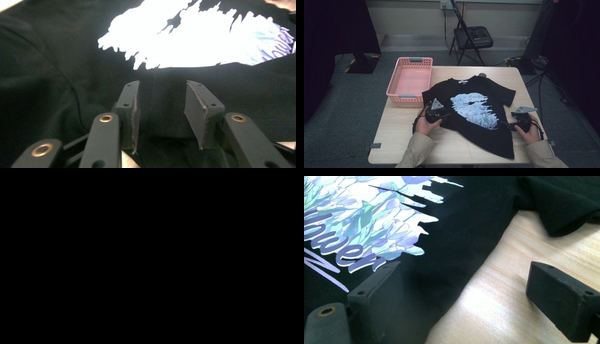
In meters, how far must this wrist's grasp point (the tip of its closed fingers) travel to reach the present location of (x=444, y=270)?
0.016

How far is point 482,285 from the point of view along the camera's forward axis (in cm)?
10.4

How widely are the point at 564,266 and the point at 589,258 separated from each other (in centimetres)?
2.2

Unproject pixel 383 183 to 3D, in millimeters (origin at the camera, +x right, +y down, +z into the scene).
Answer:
(-69, -77, 154)

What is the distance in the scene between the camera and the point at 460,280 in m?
0.103

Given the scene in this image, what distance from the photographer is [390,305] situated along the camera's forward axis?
2.91 inches

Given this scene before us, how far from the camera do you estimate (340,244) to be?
0.391 ft

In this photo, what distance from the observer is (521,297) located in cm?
10.0

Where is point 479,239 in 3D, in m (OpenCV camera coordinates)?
(0.021, -0.016, 0.118)

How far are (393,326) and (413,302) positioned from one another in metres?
0.021

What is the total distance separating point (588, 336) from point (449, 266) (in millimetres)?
78

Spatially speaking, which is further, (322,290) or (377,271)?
(322,290)

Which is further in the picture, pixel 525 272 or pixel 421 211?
pixel 421 211

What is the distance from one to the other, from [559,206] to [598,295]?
3.38 inches

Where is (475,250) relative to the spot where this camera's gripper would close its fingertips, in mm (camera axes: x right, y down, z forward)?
(9, -13, 1)

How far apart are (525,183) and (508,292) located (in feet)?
0.326

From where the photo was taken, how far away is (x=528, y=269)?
109 mm

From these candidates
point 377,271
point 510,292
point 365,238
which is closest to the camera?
point 377,271

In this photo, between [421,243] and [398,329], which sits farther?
[421,243]

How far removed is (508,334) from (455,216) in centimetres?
9.6

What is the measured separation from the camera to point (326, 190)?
150mm

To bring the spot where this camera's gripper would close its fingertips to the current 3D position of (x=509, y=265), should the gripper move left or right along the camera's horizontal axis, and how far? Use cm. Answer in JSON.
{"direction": "right", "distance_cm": 3.3}

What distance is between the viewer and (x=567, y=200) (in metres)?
0.115

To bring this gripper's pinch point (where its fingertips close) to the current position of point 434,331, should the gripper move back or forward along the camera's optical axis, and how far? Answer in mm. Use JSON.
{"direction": "back", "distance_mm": 22}

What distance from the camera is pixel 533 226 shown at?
128mm

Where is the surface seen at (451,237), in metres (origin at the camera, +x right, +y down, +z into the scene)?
(-0.001, -0.018, 0.120)

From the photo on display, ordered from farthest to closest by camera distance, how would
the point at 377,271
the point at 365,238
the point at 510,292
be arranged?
the point at 365,238
the point at 510,292
the point at 377,271
